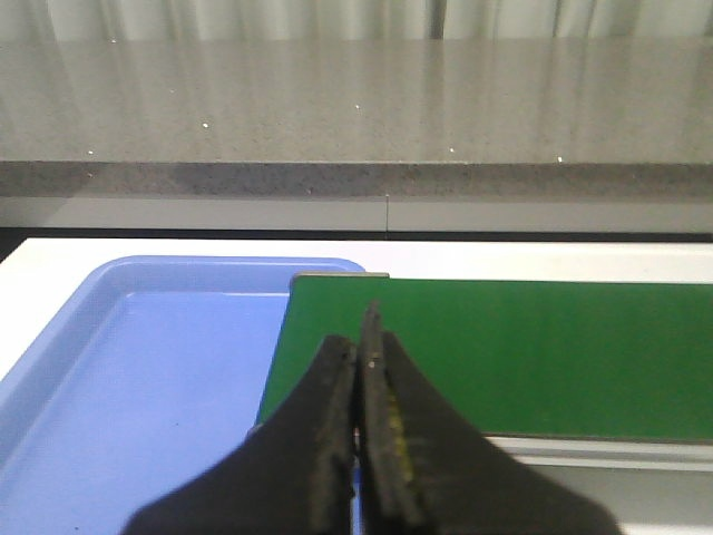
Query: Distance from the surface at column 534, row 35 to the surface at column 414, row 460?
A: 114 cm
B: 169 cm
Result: A: 114 cm
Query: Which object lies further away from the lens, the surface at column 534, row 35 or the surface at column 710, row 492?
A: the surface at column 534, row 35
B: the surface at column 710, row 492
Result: A: the surface at column 534, row 35
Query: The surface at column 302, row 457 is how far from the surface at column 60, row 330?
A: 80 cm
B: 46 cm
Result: B: 46 cm
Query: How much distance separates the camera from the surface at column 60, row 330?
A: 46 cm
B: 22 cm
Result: A: 46 cm
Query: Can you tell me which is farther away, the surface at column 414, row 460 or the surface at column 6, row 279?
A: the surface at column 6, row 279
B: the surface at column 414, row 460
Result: A: the surface at column 6, row 279
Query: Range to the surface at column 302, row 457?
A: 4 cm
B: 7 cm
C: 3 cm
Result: B: 7 cm
